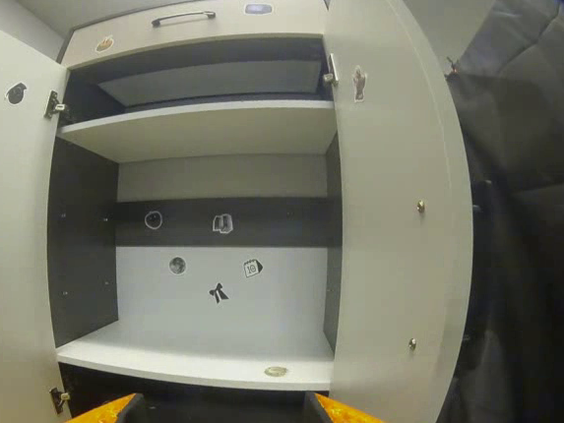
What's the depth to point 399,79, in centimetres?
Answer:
21.5cm
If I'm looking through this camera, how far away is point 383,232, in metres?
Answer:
0.282m
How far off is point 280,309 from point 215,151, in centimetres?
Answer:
43.6cm
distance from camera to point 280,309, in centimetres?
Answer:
70.7cm
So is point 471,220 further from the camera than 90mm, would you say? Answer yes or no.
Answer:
Yes
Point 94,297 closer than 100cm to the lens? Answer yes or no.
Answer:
Yes
